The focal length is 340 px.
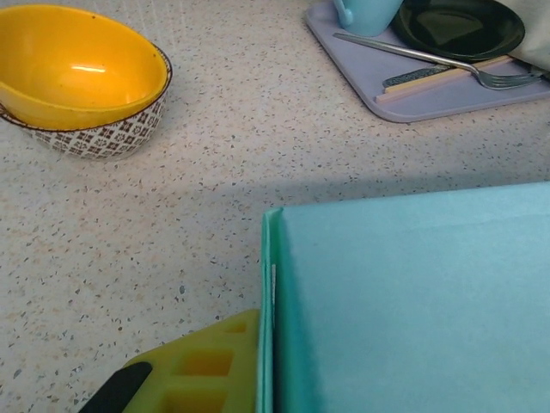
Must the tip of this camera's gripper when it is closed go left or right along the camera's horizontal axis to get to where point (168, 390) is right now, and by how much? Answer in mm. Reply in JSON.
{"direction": "left", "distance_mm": 19}

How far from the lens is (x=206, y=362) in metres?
0.070

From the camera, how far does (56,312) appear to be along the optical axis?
0.200 m

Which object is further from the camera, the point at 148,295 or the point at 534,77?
the point at 534,77

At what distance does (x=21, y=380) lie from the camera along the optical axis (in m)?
0.179

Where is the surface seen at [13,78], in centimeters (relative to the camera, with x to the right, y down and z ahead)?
(-17.0, -8.3, 21.5)

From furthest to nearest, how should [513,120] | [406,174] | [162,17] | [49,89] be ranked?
[162,17] → [513,120] → [406,174] → [49,89]

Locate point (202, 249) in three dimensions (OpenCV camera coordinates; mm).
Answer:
(-50, 30, 231)

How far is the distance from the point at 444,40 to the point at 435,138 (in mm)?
155

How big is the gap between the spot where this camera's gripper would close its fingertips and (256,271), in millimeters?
133

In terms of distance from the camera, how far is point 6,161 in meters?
0.260

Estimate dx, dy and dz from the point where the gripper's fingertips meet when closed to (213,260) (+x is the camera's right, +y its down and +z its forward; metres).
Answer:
(-0.043, 0.003, 0.135)

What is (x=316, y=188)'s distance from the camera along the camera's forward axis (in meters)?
0.270

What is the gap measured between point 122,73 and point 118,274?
0.505 ft

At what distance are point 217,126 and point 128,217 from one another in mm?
113

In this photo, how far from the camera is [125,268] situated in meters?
0.219

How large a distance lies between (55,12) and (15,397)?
246 millimetres

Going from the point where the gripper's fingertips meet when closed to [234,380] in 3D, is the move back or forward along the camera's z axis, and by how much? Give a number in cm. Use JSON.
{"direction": "back", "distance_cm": 3.5}

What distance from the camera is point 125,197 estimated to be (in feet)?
0.821

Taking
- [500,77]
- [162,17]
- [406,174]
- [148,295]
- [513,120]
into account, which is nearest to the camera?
[148,295]

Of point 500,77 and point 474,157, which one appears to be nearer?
point 474,157

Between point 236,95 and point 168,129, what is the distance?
0.077m

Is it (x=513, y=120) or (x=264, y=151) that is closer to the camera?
(x=264, y=151)

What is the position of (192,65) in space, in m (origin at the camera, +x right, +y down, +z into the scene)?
(-0.087, -0.147, 0.348)

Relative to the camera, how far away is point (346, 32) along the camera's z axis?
1.327 feet

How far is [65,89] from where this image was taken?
0.238 m

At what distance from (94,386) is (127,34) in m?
0.241
